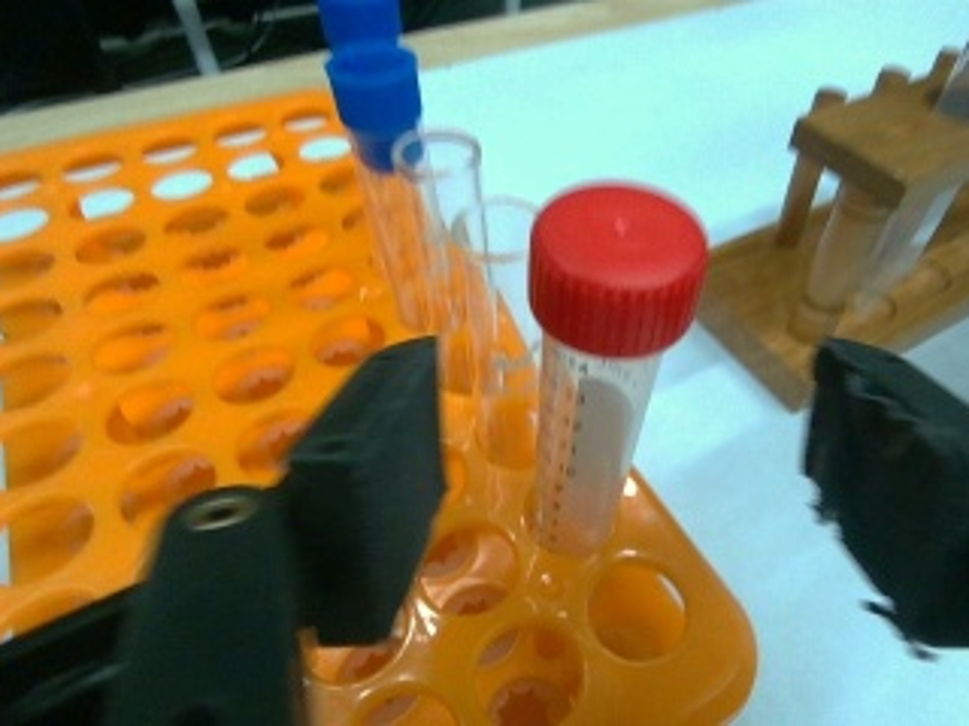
Would tapping the orange rack at (168, 310) from the left move it closer to the middle of the image?
(A) yes
(B) no
Answer:
(A)
Scanning sideways across the image, starting from which edge, left or right, would the orange rack at (168, 310) turn up later?
(A) right
(B) left
Answer:
(A)
